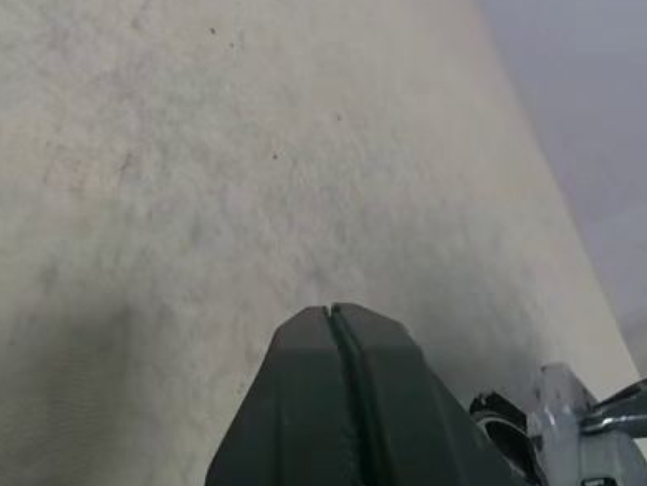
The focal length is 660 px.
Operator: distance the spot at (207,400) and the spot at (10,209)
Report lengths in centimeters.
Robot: 4.0 centimeters
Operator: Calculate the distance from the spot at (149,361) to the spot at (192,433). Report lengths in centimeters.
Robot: 1.2 centimeters
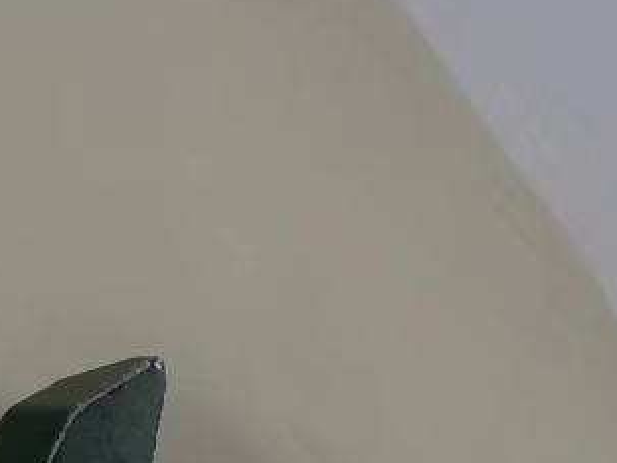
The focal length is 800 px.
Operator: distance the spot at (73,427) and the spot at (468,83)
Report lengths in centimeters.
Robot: 52.9 centimeters
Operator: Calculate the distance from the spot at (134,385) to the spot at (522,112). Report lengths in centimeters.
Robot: 51.7 centimeters
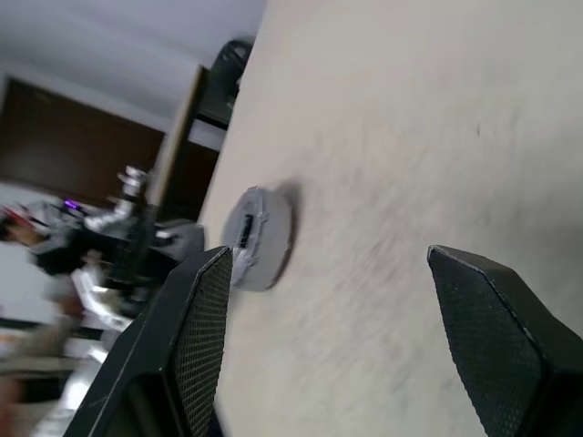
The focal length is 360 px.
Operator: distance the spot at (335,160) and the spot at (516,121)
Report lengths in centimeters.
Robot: 13.4 centimeters
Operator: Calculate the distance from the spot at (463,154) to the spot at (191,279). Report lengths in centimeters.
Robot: 13.7 centimeters
